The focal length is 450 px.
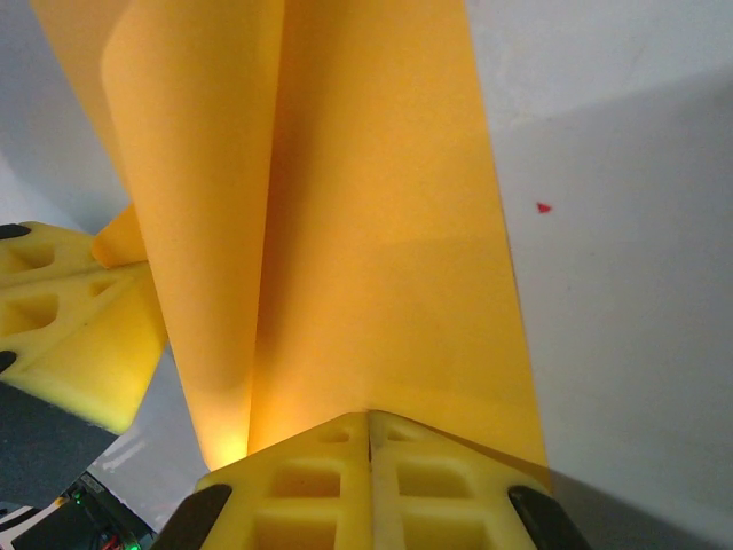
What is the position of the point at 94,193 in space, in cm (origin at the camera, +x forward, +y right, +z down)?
(14.1, -8.5, -2.6)

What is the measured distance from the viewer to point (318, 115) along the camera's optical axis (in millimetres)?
68

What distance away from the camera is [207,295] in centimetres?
7.7

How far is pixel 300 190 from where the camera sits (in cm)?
7.7

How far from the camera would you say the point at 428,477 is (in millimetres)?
72

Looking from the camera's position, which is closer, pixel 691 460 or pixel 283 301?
pixel 691 460

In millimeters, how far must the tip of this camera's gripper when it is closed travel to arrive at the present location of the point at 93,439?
68

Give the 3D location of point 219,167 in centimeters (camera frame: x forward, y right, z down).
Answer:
(6.3, -2.0, -1.5)

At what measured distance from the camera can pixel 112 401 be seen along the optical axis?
10.5 cm

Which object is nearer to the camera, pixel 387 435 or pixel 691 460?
pixel 691 460

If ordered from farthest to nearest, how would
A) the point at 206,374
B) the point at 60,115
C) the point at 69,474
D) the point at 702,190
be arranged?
the point at 60,115 → the point at 69,474 → the point at 206,374 → the point at 702,190

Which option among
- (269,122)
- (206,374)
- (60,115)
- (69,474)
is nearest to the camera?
(269,122)

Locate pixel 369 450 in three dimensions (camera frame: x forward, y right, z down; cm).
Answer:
(7.4, 0.1, 2.9)

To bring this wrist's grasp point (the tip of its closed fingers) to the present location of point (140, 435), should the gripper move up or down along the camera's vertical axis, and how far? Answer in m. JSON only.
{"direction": "down", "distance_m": 0.048}

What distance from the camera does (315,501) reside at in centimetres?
6.0

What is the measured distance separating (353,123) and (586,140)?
32 mm

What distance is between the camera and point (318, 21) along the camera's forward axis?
6.1cm

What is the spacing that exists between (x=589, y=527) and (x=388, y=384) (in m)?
0.039

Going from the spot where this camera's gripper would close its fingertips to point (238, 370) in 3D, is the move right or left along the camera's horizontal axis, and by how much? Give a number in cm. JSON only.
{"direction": "left", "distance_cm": 2.8}

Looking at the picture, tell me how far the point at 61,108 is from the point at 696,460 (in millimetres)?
166

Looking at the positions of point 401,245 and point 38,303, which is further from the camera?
point 38,303

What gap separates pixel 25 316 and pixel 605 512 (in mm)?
120

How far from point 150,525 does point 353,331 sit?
0.337 m

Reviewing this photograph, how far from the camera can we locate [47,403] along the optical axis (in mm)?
94

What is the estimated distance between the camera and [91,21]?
104 mm

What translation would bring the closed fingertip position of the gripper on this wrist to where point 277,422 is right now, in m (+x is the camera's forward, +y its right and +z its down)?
(0.026, -0.024, 0.006)

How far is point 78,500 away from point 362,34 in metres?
0.473
